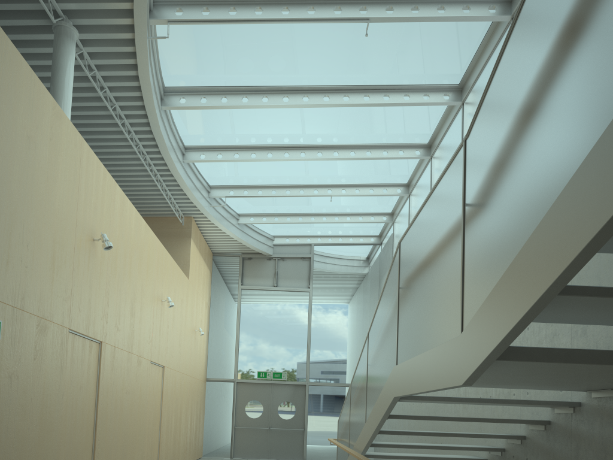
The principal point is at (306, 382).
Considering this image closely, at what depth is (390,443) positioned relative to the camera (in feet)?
18.7

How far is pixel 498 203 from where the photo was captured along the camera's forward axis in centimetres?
210

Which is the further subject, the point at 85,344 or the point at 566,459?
the point at 85,344

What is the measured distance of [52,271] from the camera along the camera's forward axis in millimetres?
4886

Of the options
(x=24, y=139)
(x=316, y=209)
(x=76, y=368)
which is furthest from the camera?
(x=316, y=209)

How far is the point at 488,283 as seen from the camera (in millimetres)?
2174

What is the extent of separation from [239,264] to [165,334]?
5560 mm

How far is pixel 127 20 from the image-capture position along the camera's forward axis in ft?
17.7

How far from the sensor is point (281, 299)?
1423 centimetres

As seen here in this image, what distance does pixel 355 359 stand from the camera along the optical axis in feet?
46.5

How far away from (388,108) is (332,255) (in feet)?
20.9

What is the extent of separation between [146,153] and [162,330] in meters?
2.92

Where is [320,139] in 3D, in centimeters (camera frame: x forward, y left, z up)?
(898, -25, 429)

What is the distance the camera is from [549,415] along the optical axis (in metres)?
4.64

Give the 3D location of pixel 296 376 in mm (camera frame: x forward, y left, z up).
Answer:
(14098, 274, 163)

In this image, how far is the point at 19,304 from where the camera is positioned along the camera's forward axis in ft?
14.1

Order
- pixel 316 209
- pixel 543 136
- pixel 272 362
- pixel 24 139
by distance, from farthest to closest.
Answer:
pixel 272 362, pixel 316 209, pixel 24 139, pixel 543 136

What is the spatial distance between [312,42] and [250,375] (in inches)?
345

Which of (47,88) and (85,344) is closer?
(85,344)

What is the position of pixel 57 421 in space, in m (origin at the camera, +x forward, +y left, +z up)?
(5.10, 2.50, -0.39)

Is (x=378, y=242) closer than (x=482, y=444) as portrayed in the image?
No

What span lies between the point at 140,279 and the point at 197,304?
183 inches

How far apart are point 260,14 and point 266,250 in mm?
8238
